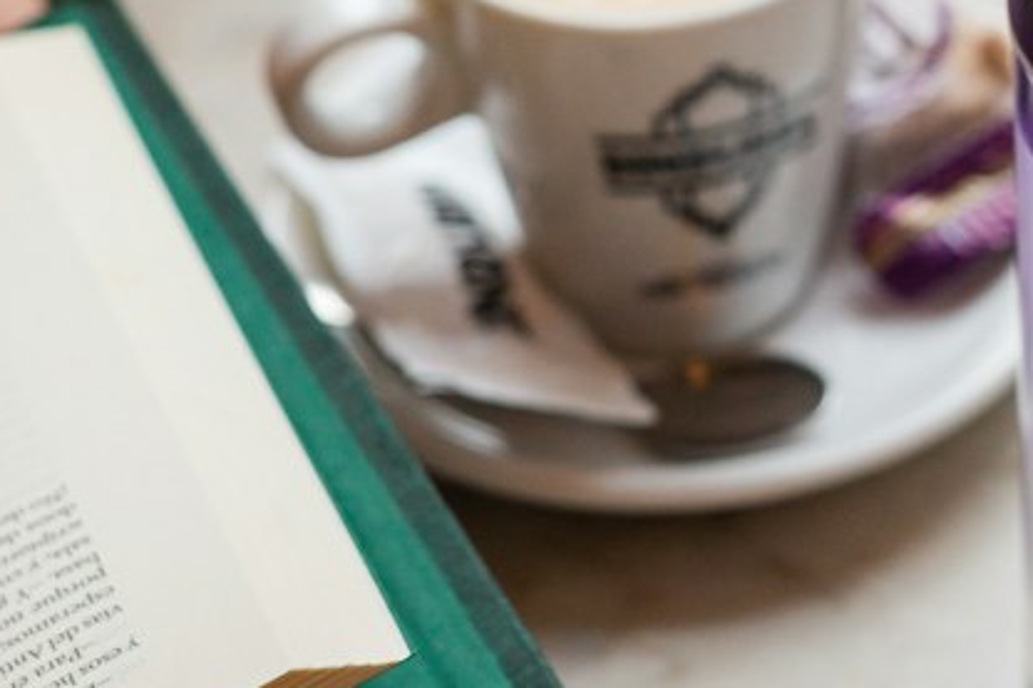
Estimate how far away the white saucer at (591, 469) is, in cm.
66.9
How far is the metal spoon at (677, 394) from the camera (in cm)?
67.8
